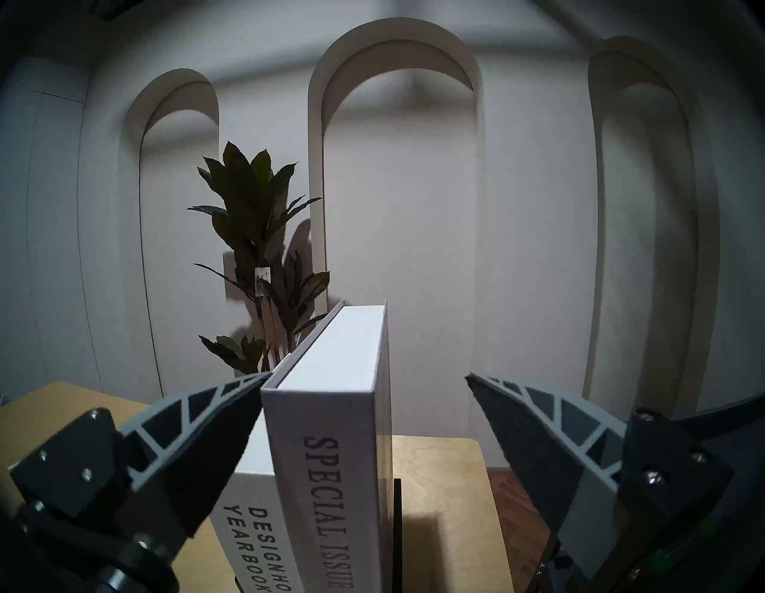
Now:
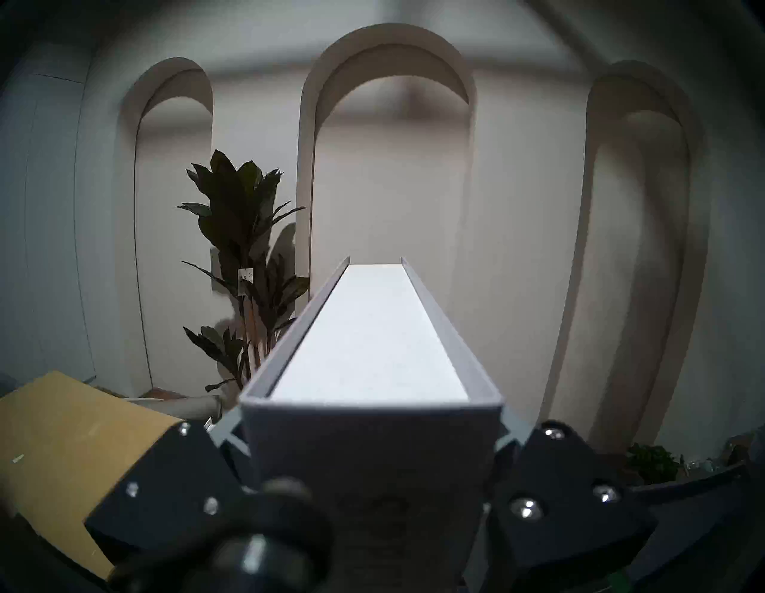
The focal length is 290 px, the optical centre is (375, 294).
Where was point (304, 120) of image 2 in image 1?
[311, 119]
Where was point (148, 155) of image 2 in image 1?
[152, 170]
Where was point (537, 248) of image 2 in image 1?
[560, 221]
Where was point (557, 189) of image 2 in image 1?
[572, 161]
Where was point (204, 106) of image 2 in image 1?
[208, 117]
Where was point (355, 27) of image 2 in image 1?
[356, 25]
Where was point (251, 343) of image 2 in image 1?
[271, 348]
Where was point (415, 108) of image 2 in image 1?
[421, 99]
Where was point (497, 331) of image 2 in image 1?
[530, 311]
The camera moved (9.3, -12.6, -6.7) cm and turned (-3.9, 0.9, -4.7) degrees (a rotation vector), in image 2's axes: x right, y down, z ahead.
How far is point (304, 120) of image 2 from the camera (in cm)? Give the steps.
Match in image 1: (311, 119)
Lens distortion: too large to triangulate
Depth: about 132.6 cm
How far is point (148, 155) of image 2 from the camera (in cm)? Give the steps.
Match in image 1: (152, 170)
Lens distortion: too large to triangulate
Depth: about 163.1 cm
